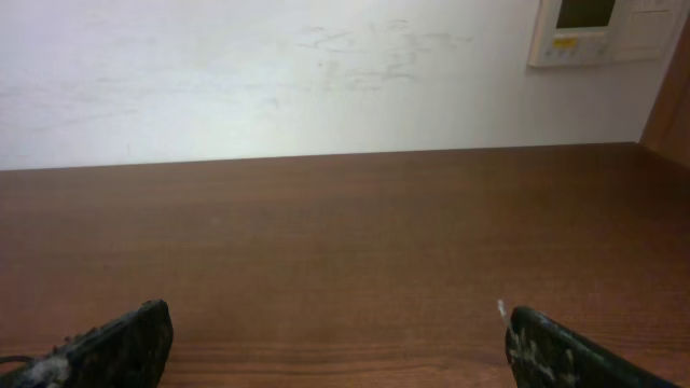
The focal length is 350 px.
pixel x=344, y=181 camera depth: 535 millimetres.
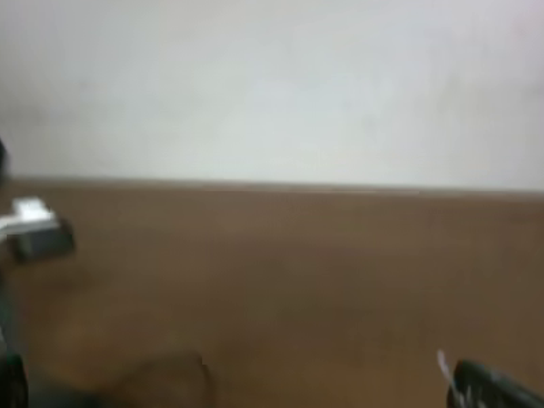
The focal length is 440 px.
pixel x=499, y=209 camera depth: 567 millimetres.
